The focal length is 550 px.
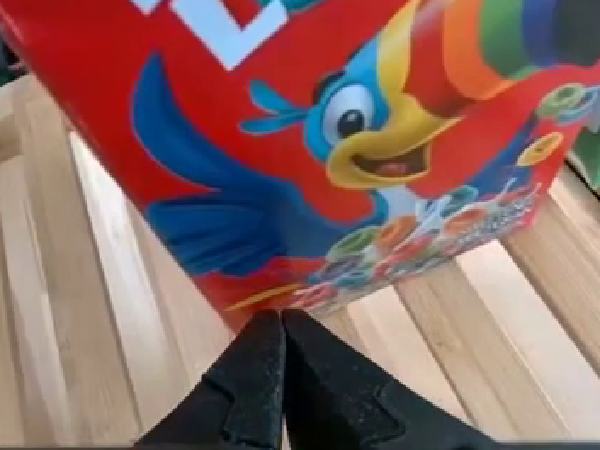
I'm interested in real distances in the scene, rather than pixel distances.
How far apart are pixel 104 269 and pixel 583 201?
118 millimetres

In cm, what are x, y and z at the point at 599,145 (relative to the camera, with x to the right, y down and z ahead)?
(6.1, -1.6, 12.2)

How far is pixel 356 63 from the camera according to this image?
65 mm

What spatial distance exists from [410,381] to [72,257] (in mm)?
93

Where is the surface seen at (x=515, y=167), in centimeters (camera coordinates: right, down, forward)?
(3.8, -1.0, 10.3)

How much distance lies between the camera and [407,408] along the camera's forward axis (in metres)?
0.07

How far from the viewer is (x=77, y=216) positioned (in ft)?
0.50

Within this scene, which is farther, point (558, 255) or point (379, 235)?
point (558, 255)

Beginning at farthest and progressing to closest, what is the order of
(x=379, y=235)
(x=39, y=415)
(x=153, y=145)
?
(x=39, y=415) > (x=379, y=235) > (x=153, y=145)

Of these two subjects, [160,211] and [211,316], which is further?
[211,316]

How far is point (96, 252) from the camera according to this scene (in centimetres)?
14.5

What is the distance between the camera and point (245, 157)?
6.9 centimetres

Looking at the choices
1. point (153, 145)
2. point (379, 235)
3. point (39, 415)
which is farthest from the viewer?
point (39, 415)

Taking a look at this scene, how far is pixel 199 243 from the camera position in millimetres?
80

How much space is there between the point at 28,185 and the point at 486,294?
0.429 feet

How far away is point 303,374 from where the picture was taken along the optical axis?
0.267 ft

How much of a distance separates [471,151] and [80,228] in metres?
0.11

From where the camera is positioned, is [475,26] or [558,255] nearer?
[475,26]

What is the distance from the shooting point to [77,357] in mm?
130

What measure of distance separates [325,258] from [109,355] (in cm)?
6.4

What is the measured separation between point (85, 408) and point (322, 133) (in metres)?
0.09

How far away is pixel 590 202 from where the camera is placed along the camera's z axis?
0.13 metres

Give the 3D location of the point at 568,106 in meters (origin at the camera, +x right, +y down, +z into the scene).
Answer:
(0.041, -0.019, 0.092)
